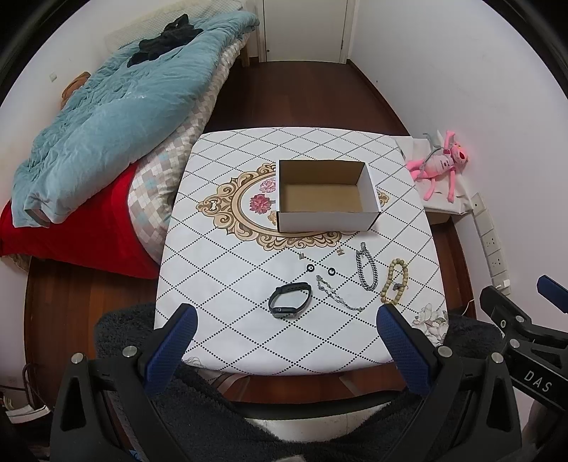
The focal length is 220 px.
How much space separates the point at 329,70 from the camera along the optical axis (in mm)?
1668

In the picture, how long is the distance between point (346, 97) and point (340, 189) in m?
1.39

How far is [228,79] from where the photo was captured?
1570mm

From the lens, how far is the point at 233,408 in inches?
10.30

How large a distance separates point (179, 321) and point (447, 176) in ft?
3.49

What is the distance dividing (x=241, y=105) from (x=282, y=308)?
1.45 m

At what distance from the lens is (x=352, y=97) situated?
1.41 m

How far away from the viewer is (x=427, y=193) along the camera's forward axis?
749 millimetres

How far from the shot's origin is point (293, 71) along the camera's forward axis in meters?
1.63

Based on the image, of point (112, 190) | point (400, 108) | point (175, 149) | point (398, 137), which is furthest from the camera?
point (400, 108)

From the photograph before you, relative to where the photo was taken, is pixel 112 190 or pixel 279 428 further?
pixel 112 190

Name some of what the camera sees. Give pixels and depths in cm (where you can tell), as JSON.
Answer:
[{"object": "thin chain", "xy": [339, 295]}, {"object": "cardboard box", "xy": [326, 195], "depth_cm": 43.8}, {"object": "black watch band", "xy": [291, 300]}, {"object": "table", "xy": [220, 249], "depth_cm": 38.9}]

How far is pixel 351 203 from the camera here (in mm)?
428

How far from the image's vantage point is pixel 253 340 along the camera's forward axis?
317mm

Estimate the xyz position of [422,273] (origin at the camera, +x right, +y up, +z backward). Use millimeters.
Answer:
(273, -80, -361)

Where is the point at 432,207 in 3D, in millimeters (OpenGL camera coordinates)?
(584, 101, -717)

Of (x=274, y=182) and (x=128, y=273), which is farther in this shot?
(x=128, y=273)

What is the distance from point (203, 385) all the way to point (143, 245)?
35.0 centimetres
